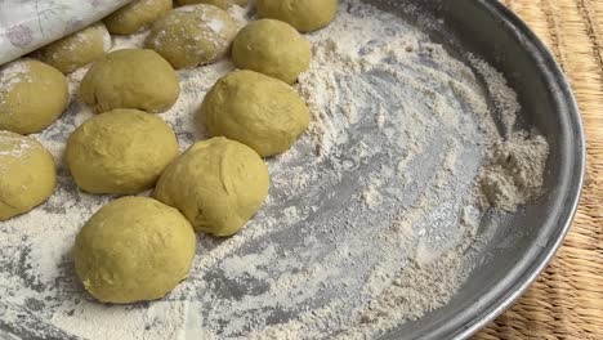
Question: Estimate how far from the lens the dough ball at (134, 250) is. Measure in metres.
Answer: around 0.515 metres

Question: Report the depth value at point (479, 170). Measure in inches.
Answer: around 23.5 inches

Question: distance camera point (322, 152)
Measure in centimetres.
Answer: around 60.9 centimetres

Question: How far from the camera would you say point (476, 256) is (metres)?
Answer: around 0.549 metres

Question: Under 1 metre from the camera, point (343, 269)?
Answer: yes

